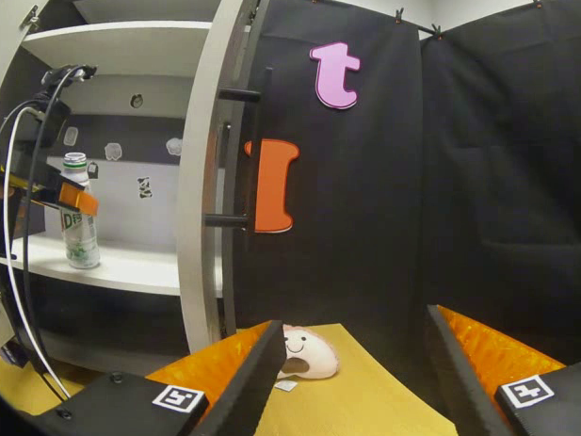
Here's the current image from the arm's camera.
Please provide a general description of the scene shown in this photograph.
The photograph shows an open white cabinet on the left, with a whitish bottle on one of its shelves beside what appears to be another gripper with orange fingers. Black fabric hangs across the background, bearing a pink letter "t" and an orange letter shape, and a pale object with a smiling face lies on a yellow surface below. Two orange gripper fingers with dark edges and black-and-white markers extend into the lower part of the view.
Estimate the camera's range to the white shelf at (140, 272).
48.3cm
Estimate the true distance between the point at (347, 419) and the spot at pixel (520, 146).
102.6cm
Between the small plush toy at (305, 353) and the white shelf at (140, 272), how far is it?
41.3cm
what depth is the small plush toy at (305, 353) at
64.4cm
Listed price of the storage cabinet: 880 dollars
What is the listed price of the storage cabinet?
880 dollars
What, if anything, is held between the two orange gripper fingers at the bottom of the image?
Nothing; they are open and empty.
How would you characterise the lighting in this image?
The scene is adequately lit, although the black fabric appears quite dark.
